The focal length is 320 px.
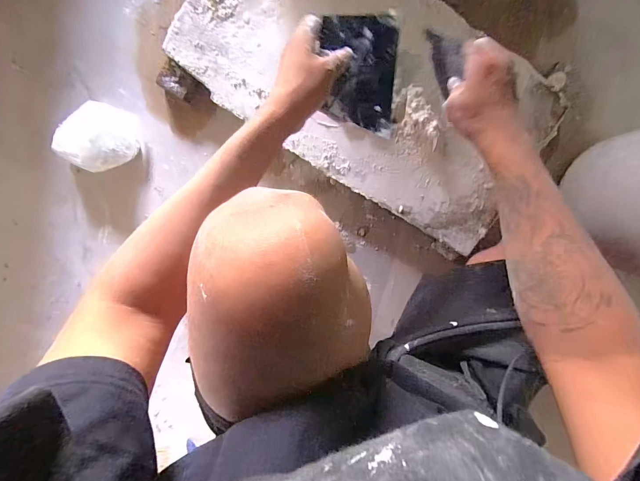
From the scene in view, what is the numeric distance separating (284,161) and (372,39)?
25.5 centimetres

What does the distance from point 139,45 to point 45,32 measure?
0.245m

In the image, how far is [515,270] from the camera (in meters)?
0.328

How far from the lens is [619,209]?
45.8cm

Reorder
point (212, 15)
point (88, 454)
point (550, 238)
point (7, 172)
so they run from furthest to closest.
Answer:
point (7, 172) → point (212, 15) → point (550, 238) → point (88, 454)

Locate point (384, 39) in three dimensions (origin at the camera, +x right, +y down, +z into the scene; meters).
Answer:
(0.074, -0.233, 0.371)

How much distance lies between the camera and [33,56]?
60.0cm

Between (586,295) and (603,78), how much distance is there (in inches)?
21.08

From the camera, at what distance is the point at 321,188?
0.588 meters

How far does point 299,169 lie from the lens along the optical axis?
58.1 cm

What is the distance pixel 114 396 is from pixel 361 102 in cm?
36.5

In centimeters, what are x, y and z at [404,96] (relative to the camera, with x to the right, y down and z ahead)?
(13.5, -22.9, 50.8)

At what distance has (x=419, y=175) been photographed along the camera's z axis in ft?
1.792

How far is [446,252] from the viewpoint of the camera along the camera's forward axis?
58.9 centimetres

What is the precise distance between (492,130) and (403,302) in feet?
1.204

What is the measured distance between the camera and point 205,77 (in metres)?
0.506

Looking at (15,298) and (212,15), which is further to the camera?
(15,298)

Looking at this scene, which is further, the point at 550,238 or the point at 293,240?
the point at 550,238

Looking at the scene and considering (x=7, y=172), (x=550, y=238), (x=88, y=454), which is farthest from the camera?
(x=7, y=172)

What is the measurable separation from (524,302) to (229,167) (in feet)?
1.047

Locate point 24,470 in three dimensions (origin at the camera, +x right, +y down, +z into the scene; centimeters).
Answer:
(-10.3, 8.0, 11.0)

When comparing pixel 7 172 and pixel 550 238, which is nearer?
pixel 550 238

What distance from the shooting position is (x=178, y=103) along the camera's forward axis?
53.5 centimetres
